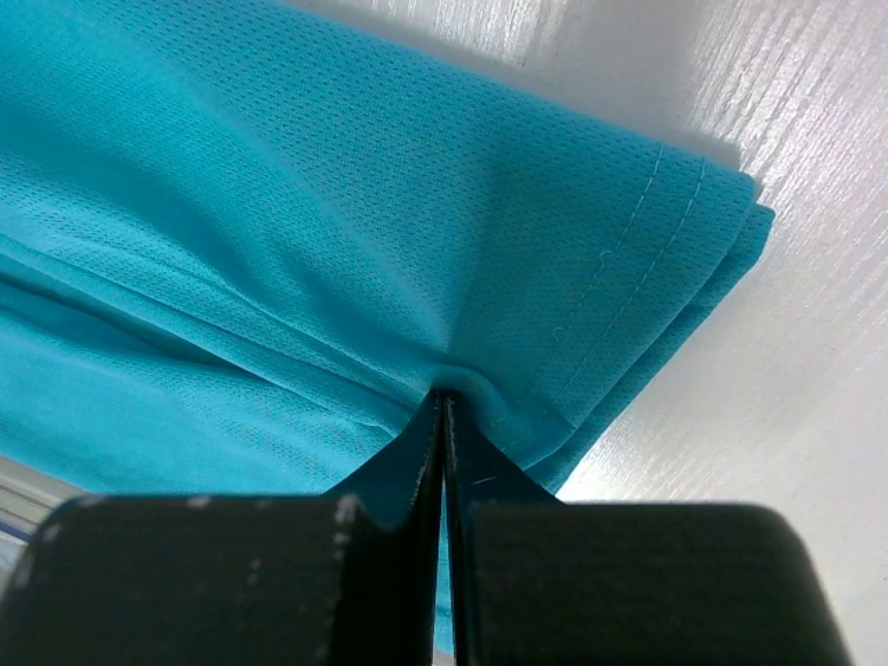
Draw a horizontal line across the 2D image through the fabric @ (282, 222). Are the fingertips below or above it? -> The fingertips appear below the fabric @ (282, 222) in the 2D image.
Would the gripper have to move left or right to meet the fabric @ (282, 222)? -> Left, that's it.
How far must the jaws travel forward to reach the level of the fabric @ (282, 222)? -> 27 millimeters more.
